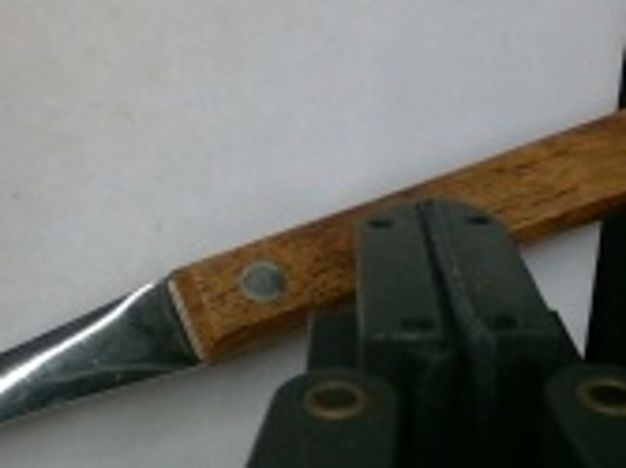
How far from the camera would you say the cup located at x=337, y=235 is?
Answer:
I can't tell, because I don't see any cup.
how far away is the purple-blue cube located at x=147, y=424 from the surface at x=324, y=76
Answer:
I can't answer that: there isn't a purple-blue cube in the photo.
Give a pixel on the riveted brown handle, and its distance along the optical axis in centimeters.
Answer:
x=301, y=267, 9.9 cm
